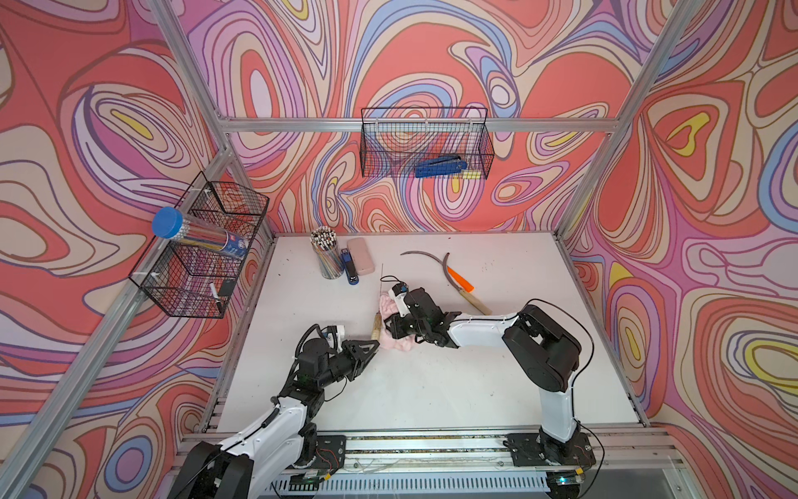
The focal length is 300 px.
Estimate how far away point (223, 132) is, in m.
0.904
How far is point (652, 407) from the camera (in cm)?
82.7
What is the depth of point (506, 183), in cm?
110.0
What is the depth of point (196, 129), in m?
0.834
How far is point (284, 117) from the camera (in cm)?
91.0
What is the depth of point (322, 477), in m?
0.712
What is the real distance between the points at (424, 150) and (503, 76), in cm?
30.1
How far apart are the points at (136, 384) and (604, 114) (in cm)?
138.7
